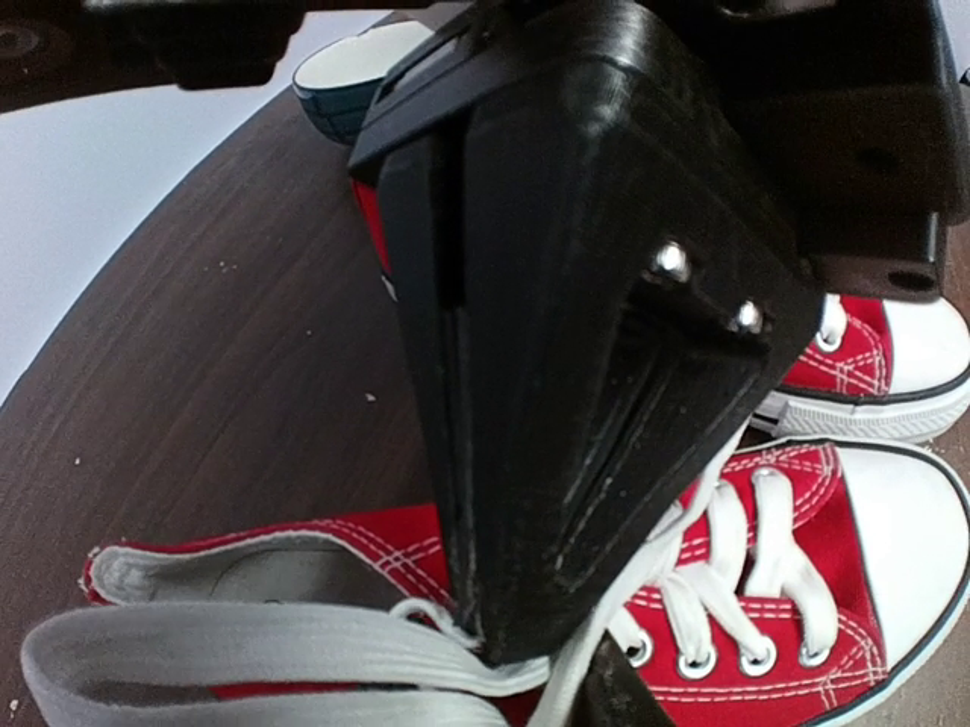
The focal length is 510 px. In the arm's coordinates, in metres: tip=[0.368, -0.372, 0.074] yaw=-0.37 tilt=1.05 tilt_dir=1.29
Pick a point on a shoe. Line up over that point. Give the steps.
Shoe: pixel (884, 370)
Going straight down, the gripper lands at: (504, 643)
Gap right in the picture ≈ 0.120 m
Gap up in the picture ≈ 0.069 m
Picture right, in the arm's axes = (cos(yaw), sin(yaw)) = (cos(-0.37), sin(-0.37)) = (0.932, -0.362)
Picture up, in the arm's axes = (-sin(yaw), cos(yaw)) = (0.362, 0.932)
Move = gap right * picture right + gap up * picture up = 0.120 * (0.932, -0.362) + 0.069 * (0.362, 0.932) = (0.137, 0.021) m
Goal = tip + move = (0.368, -0.372) + (0.137, 0.021) = (0.505, -0.351) m
Length of the move = sqrt(0.137^2 + 0.021^2) = 0.139 m
Lined up already (within 0.02 m)? 0.139 >= 0.02, so no
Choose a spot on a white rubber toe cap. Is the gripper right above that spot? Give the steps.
White rubber toe cap: pixel (911, 515)
Going straight down, the gripper lands at: (504, 643)
Gap right in the picture ≈ 0.109 m
Gap up in the picture ≈ 0.020 m
Picture right, in the arm's axes = (cos(yaw), sin(yaw)) = (cos(-0.37), sin(-0.37)) = (0.932, -0.362)
Picture up, in the arm's axes = (-sin(yaw), cos(yaw)) = (0.362, 0.932)
Move = gap right * picture right + gap up * picture up = 0.109 * (0.932, -0.362) + 0.020 * (0.362, 0.932) = (0.109, -0.021) m
Goal = tip + move = (0.368, -0.372) + (0.109, -0.021) = (0.477, -0.393) m
Length of the move = sqrt(0.109^2 + (-0.021)^2) = 0.111 m
Lined up (within 0.02 m)? 0.111 >= 0.02, so no
